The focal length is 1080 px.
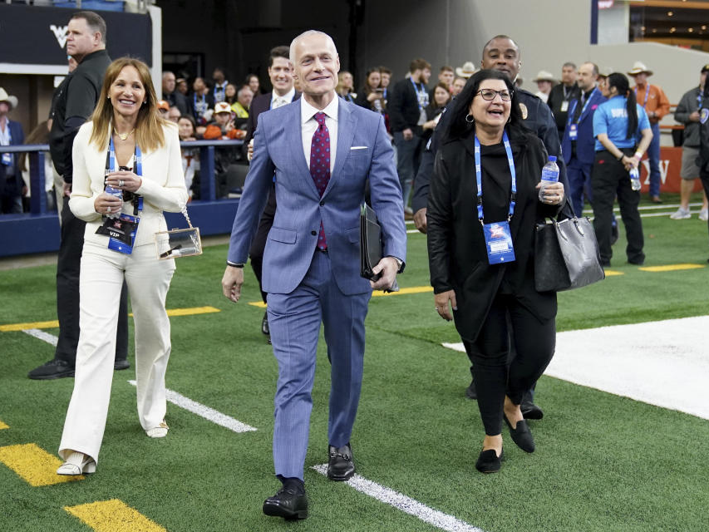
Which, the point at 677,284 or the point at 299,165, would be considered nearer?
the point at 299,165

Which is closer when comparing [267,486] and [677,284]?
[267,486]

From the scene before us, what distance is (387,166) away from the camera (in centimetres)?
461

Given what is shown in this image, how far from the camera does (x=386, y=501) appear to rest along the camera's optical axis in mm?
4522

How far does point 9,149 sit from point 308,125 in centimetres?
711

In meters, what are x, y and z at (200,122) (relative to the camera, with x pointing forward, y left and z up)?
(19.51, 2.78, 2.59)

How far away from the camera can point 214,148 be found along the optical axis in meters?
13.2

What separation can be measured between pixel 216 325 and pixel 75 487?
3.73 m

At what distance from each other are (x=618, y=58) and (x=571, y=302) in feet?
53.3

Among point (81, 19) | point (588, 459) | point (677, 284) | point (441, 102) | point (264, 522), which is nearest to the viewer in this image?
point (264, 522)

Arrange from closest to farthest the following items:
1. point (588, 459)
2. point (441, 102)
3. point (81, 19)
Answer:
point (588, 459), point (81, 19), point (441, 102)

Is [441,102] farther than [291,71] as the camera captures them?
Yes

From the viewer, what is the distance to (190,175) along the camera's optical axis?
13.1 m

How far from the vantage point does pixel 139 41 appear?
700 inches

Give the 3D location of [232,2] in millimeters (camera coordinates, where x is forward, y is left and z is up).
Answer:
(30748, 3479, 7514)

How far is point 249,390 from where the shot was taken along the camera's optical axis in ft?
21.0

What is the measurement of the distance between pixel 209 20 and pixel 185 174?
62.4 feet

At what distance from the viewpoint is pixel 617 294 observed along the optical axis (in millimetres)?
9834

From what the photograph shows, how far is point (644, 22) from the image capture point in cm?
2488

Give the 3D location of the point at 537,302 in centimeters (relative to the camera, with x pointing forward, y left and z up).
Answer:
(485, -82, -17)

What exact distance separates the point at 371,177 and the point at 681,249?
9110mm

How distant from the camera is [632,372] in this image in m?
6.84

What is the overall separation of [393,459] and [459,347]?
8.27 ft
